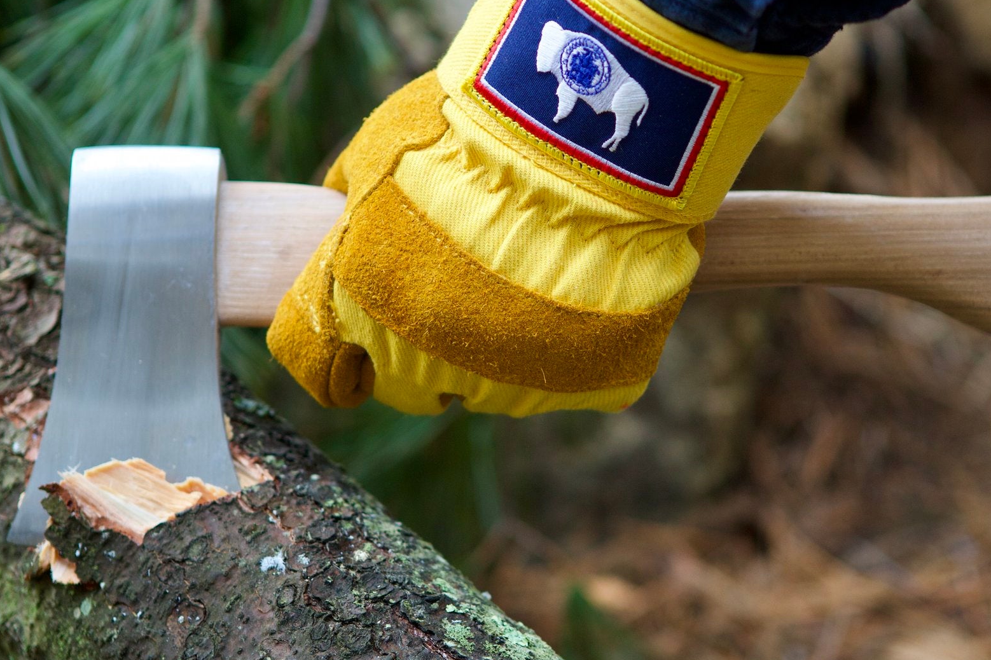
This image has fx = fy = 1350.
(1) Estimate depth: the yellow work glove at pixel <531, 200>. Measure in cm. Use a full sentence.
Solution: From the lens, the yellow work glove at pixel <531, 200> is about 48.5 centimetres away.
(2) Report the longest visible dimension of the wood chip at pixel <130, 496>. Measure in cm. Use a full sentence.
Solution: The overall length of the wood chip at pixel <130, 496> works out to 6.4 centimetres.
(3) Tell me the distance between the camera and the axe. Measure in cm. Use a full sentence.
Solution: The range from the camera to the axe is 52.0 centimetres.
(4) Ignore everything else; how wide is the yellow work glove at pixel <531, 200>? Measure in cm. Use a full sentence.
Solution: The real-world width of the yellow work glove at pixel <531, 200> is close to 12.8 centimetres.
(5) depth of the glove cuff at pixel <609, 81>
Measure in cm. Use a full sentence.
Solution: The distance between the lens and the glove cuff at pixel <609, 81> is 47.2 centimetres.
